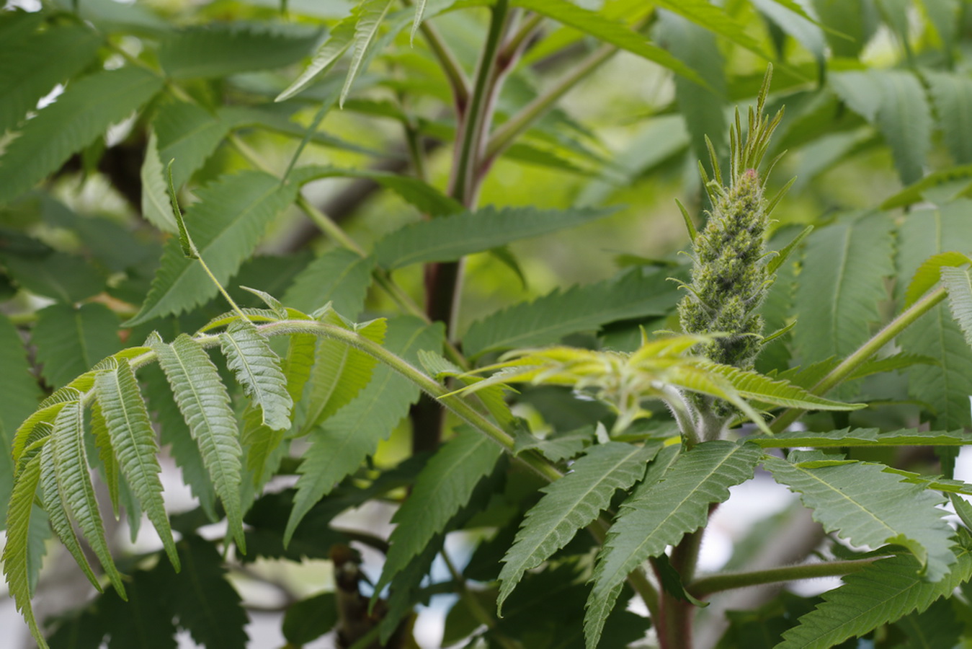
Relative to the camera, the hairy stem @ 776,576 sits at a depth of 39.5 cm.
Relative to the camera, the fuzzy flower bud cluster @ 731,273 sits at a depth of 35.1 cm.
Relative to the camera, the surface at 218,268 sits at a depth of 46.2 cm.
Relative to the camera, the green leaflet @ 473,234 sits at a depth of 51.2 cm.
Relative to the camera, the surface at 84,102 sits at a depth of 52.4 cm.
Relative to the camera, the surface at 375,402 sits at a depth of 44.1 cm.
